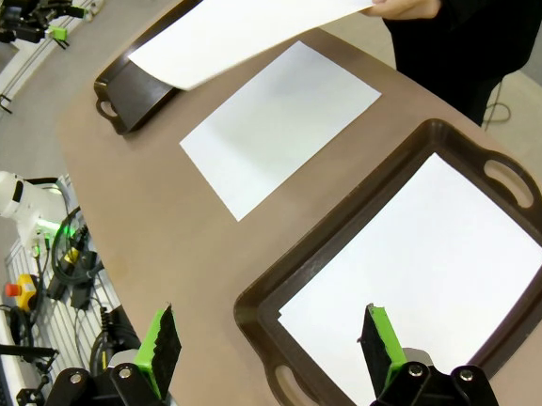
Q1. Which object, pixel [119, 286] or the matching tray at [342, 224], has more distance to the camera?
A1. pixel [119, 286]

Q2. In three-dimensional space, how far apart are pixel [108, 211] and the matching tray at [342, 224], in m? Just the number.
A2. 0.441

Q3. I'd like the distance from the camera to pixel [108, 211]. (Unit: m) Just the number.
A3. 0.607

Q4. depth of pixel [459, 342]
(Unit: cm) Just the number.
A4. 33.4

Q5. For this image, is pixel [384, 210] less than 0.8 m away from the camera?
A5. yes

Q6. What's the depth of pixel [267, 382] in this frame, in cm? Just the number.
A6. 39.7

